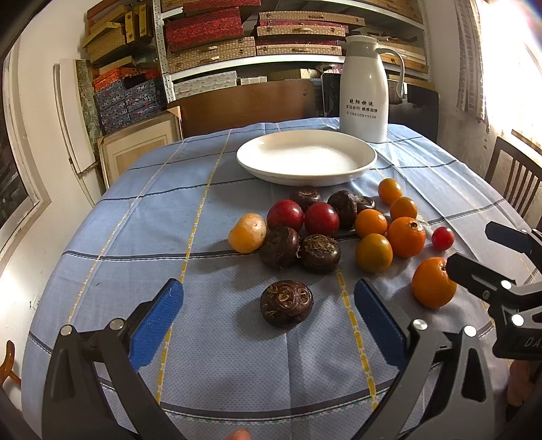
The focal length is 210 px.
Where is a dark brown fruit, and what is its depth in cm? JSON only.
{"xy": [287, 303], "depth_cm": 14.8}
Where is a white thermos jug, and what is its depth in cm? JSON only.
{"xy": [364, 81], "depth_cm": 38.6}
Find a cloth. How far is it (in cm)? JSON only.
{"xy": [234, 372], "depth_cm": 12.5}
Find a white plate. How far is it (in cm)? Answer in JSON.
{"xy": [296, 158], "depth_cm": 39.2}
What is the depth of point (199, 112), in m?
1.084
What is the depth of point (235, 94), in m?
1.056
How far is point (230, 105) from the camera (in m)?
1.086
